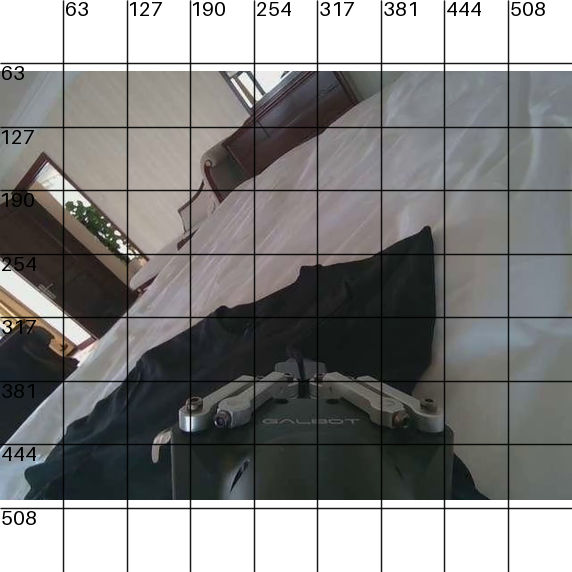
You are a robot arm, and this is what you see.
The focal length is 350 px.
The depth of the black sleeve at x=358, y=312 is 0.336 m.
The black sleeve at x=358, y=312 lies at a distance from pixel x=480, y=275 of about 0.108 m.
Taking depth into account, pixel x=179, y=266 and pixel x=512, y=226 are 0.967 m apart.
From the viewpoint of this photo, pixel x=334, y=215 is 0.586 m away.
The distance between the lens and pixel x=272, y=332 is 0.422 m.
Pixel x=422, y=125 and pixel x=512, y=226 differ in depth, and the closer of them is pixel x=512, y=226.
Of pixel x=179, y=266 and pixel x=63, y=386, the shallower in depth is pixel x=63, y=386.
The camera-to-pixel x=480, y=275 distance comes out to 0.278 m.
